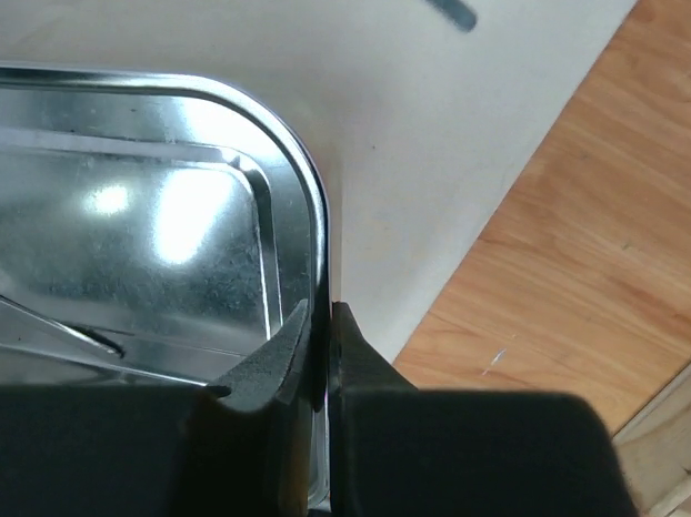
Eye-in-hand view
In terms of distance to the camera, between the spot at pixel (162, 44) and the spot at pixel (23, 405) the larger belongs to the spot at pixel (162, 44).
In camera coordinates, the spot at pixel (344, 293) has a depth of twenty-six centimetres.
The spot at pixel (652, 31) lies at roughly twenty centimetres from the camera.
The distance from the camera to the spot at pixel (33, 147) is sixteen centimetres.
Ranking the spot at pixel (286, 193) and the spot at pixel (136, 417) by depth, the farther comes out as the spot at pixel (286, 193).
